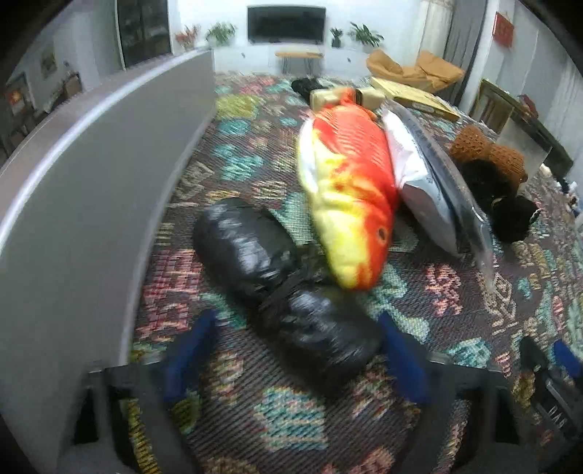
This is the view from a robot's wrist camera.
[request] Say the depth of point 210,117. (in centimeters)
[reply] Close to 23.4 cm.
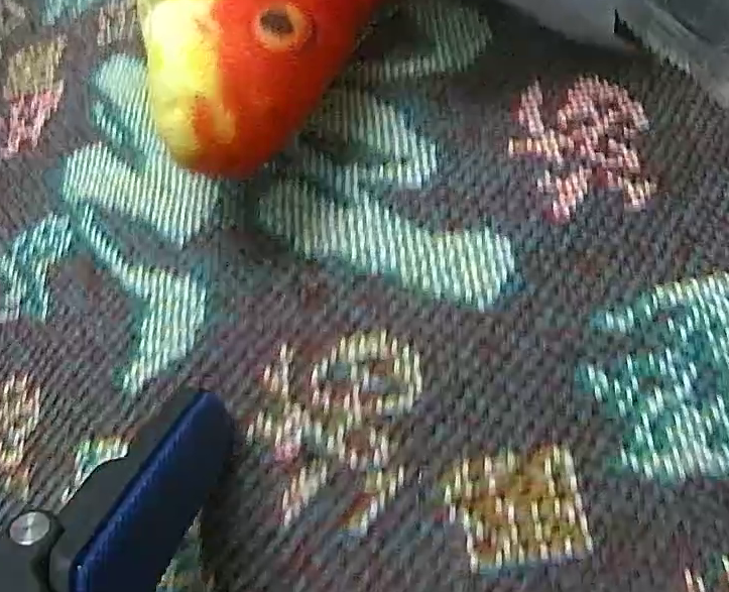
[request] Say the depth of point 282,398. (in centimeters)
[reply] Close to 12.6 cm.
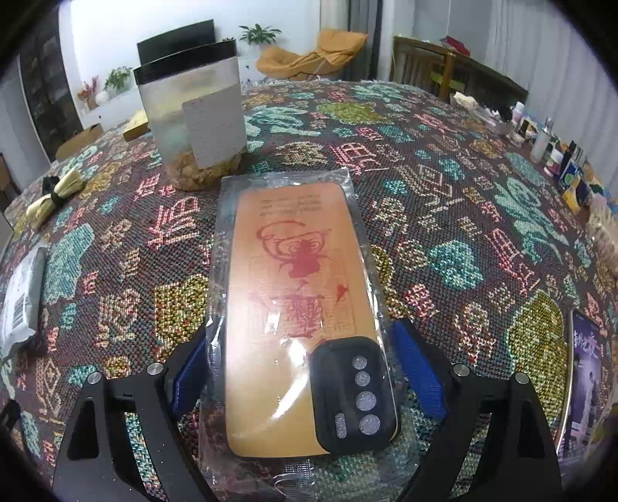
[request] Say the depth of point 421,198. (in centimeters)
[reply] Close to 18.5 cm.
